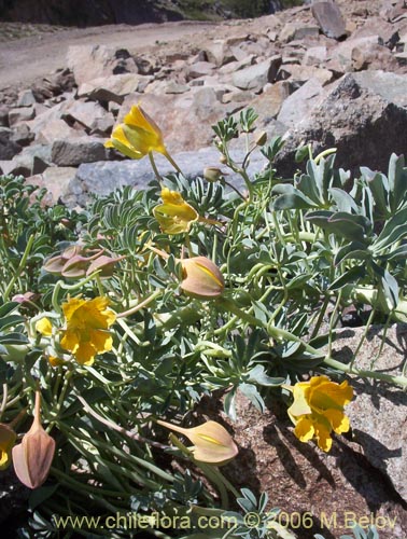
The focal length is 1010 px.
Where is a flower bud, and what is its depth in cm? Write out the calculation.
Location: (33, 453)
Endpoints: (29, 487), (39, 391)
Size in the image = sqrt((39 - 29)**2 + (487 - 391)**2) = 97 px
Actual size ~ 3.2 cm
Depth = focal length * actual size / size in the image = 1010 * 3.2 / 97 = 33.3 cm
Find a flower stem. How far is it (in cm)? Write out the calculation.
Location: (140, 305)
Endpoints: (116, 317), (160, 292)
Size in the image = sqrt((160 - 116)**2 + (317 - 292)**2) = 51 px
Actual size ~ 1.8 cm
Depth = focal length * actual size / size in the image = 1010 * 1.8 / 51 = 35.6 cm
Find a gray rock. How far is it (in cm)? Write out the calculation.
Location: (144, 173)
Endpoints: (69, 185), (261, 155)
Size in the image = sqrt((261 - 69)**2 + (185 - 155)**2) = 194 px
Actual size ~ 15.4 cm
Depth = focal length * actual size / size in the image = 1010 * 15.4 / 194 = 80.2 cm
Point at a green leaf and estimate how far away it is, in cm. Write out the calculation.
Location: (352, 252)
Endpoints: (335, 256), (368, 249)
Size in the image = sqrt((368 - 335)**2 + (256 - 249)**2) = 34 px
Actual size ~ 1.1 cm
Depth = focal length * actual size / size in the image = 1010 * 1.1 / 34 = 32.7 cm
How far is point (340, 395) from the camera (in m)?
0.36
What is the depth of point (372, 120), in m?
0.58
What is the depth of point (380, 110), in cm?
58.2
